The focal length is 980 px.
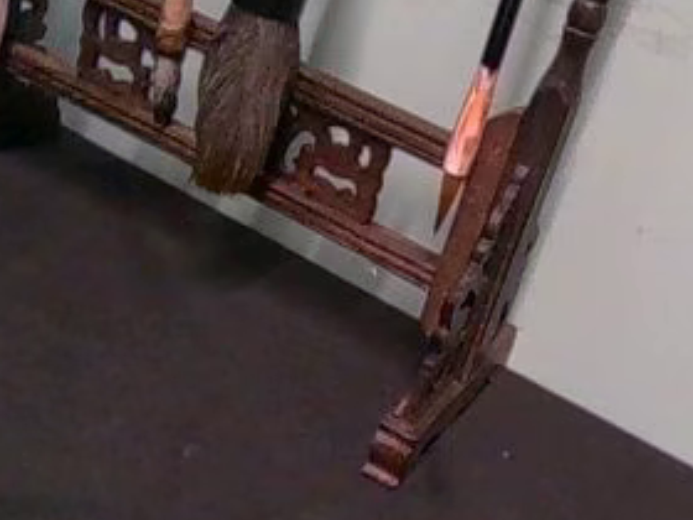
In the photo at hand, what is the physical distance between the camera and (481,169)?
0.320 meters

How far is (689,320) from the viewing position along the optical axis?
362 mm

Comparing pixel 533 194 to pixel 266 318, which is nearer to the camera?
pixel 533 194

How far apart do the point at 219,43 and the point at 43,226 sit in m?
0.139

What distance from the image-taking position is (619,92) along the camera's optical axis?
1.147ft

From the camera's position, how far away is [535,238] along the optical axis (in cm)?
38.5

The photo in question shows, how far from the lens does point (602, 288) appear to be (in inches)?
14.88

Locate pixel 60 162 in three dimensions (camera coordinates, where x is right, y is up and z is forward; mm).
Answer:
(-131, 46, 479)

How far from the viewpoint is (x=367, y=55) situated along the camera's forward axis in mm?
403

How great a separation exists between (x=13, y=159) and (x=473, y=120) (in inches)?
9.73

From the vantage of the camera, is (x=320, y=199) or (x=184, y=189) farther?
(x=184, y=189)

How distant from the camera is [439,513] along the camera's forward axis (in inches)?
12.92

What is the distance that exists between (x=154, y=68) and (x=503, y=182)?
141mm

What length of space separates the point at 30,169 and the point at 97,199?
3.5 centimetres

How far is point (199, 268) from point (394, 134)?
12.4 cm

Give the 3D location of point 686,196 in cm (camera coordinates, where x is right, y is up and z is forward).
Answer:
(12.6, 2.3, 34.8)

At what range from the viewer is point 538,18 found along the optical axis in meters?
0.355

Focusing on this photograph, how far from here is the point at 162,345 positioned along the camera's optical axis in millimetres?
378

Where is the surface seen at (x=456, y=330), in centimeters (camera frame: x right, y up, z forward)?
(3.8, -2.4, 32.9)

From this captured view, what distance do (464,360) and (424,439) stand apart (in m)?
0.033

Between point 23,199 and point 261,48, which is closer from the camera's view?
point 261,48
